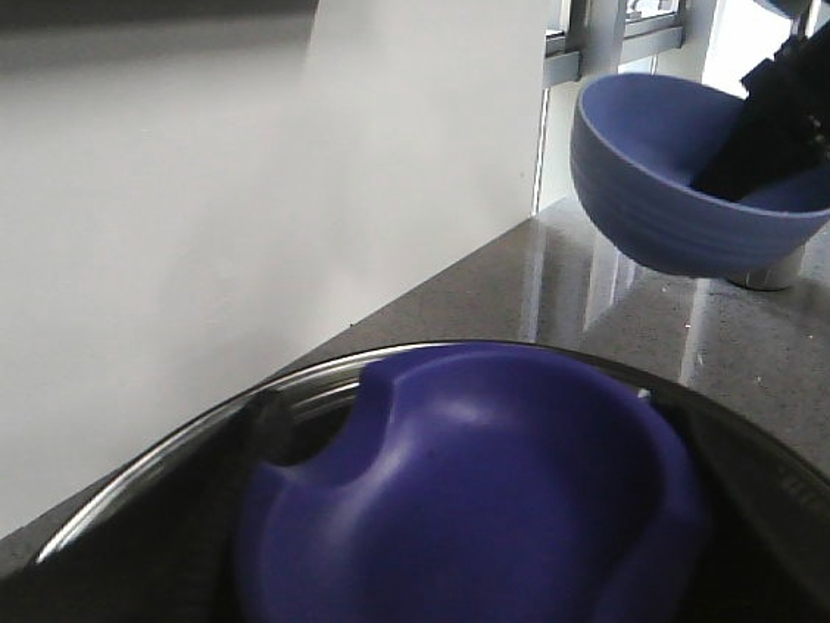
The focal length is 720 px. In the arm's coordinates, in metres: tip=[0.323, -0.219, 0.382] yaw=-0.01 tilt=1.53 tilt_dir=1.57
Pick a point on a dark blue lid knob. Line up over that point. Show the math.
Dark blue lid knob: at (471, 491)
Spot straight below the gripper: (469, 446)
Gap right in the picture ≈ -0.001 m
Gap up in the picture ≈ -0.020 m
Picture right, in the arm's axes = (cos(yaw), sin(yaw)) = (cos(-0.01), sin(-0.01)) = (1.000, -0.010)
Picture up, in the arm's axes = (-sin(yaw), cos(yaw)) = (0.010, 1.000)
Move = gap right × picture right + gap up × picture up = -0.001 × (1.000, -0.010) + (-0.020) × (0.010, 1.000) = (-0.001, -0.020) m
Goal = tip + move = (0.323, -0.219) + (-0.001, -0.020) = (0.322, -0.239) m
Distance to move = √((-0.001)² + (-0.020)²) = 0.02002 m
Already lined up (within 0.02 m)? 0.02002 ≥ 0.02, so no
